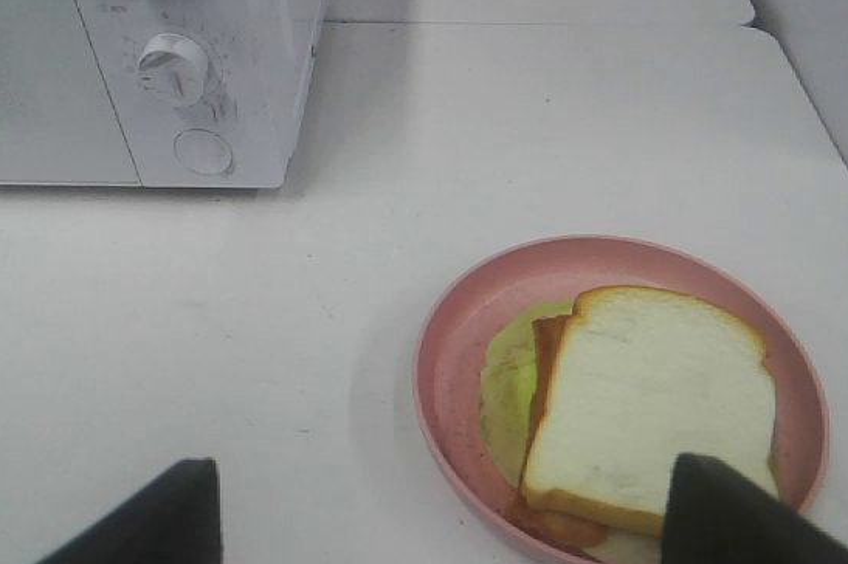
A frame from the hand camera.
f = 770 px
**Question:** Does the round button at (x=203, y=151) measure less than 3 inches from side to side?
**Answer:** Yes

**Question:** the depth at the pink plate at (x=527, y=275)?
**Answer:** About 18.2 inches

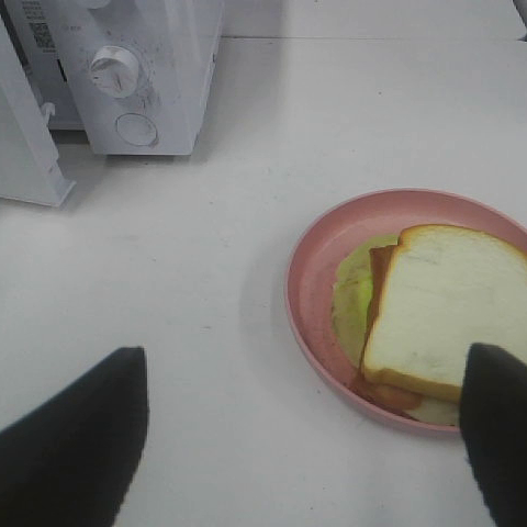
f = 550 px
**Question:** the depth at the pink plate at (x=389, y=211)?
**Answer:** About 18.3 inches

